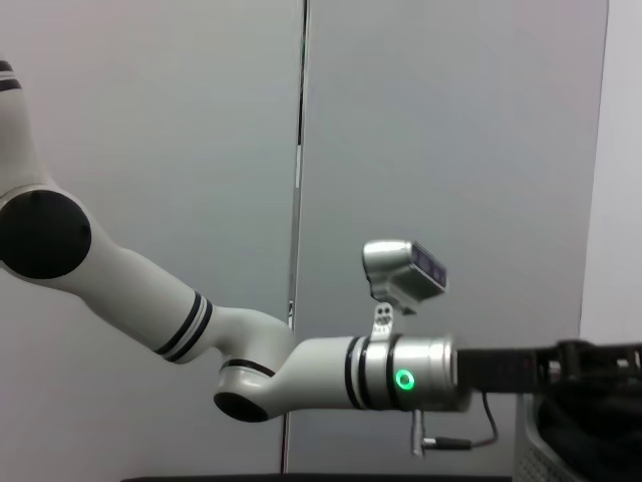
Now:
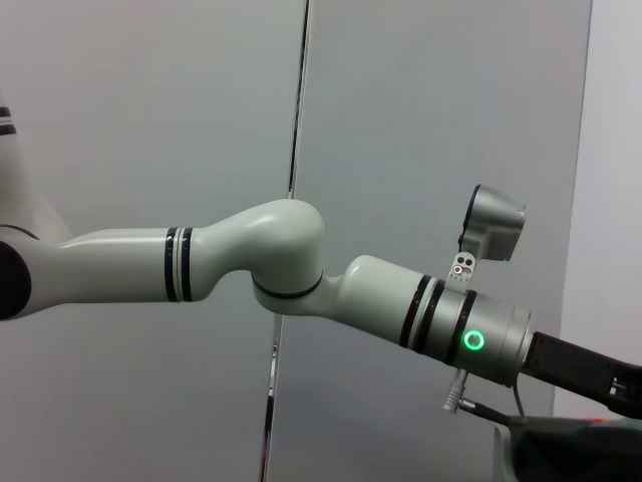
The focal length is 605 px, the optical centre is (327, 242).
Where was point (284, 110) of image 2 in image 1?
[289, 63]
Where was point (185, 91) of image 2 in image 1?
[184, 47]
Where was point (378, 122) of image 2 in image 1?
[388, 70]
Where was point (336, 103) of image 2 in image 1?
[343, 52]
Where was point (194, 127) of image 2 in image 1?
[196, 84]
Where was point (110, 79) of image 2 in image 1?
[107, 38]
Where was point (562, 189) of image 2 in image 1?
[584, 133]
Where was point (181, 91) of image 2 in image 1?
[180, 47]
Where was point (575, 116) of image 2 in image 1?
[598, 54]
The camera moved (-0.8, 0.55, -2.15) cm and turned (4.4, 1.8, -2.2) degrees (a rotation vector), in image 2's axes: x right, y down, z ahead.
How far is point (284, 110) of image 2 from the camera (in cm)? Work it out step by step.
Match in image 1: (289, 63)
Lens distortion: small
With the camera's turn undone = (289, 63) rotated by (-4.4, -1.8, 2.2) degrees = (277, 110)
Parallax in x = 277 - 284 = -7 px, too small to triangulate
Estimated depth ≈ 77.9 cm
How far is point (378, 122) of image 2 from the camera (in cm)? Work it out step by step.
Match in image 1: (388, 70)
Lens distortion: small
With the camera's turn undone = (388, 70) rotated by (-4.4, -1.8, 2.2) degrees = (373, 122)
Parallax in x = 373 - 378 = -5 px, too small to triangulate
Estimated depth ≈ 79.7 cm
